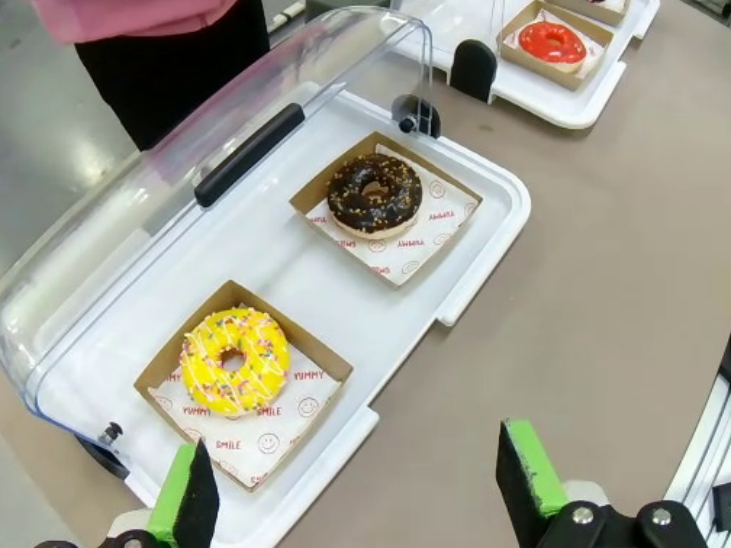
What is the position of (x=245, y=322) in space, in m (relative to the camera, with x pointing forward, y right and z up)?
(0.433, -0.101, -0.041)

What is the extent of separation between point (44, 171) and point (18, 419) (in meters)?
1.738

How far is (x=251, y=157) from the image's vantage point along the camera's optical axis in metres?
0.317

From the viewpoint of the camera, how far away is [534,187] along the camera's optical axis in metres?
0.546

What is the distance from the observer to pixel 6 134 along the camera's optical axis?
1923mm

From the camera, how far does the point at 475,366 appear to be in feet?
1.485

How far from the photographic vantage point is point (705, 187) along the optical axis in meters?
0.549

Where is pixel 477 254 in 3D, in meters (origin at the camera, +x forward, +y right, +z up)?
(0.478, 0.104, 0.018)

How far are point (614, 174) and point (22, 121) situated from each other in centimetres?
238.3

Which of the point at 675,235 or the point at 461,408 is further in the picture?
the point at 675,235

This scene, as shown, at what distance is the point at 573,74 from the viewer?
617 millimetres

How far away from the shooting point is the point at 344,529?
0.386 metres

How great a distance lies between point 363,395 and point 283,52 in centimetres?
28.4

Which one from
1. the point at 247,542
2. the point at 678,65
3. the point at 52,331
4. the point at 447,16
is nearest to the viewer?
the point at 52,331

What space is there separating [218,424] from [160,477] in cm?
7.1

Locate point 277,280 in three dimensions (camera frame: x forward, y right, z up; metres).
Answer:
(0.491, -0.083, -0.006)

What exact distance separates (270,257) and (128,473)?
242 mm

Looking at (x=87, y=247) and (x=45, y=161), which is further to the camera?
(x=45, y=161)

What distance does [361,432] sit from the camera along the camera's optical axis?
15.79 inches

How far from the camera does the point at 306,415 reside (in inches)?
16.74

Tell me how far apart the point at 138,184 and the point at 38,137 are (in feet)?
6.795

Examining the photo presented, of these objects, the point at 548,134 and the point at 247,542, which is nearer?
the point at 247,542

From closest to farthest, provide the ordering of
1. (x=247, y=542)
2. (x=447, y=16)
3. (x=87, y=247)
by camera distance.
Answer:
(x=87, y=247), (x=247, y=542), (x=447, y=16)
